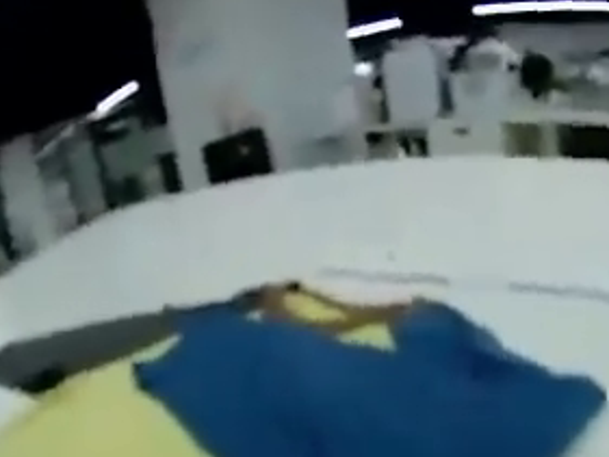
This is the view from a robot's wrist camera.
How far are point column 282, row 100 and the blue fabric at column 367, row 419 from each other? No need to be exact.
2.9 m.
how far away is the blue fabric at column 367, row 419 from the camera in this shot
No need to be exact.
0.2 m.
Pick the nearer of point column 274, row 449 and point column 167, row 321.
Point column 274, row 449.
